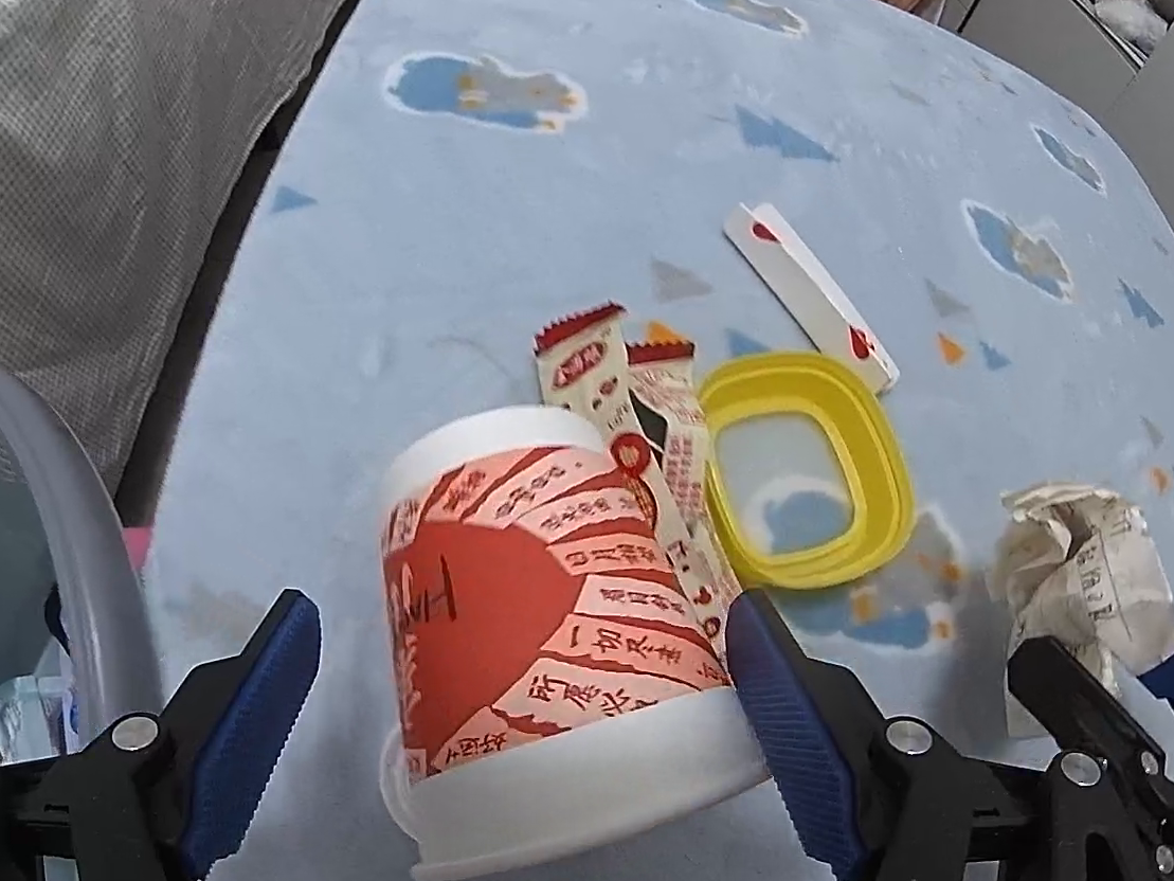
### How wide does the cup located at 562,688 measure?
5cm

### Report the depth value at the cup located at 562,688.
9cm

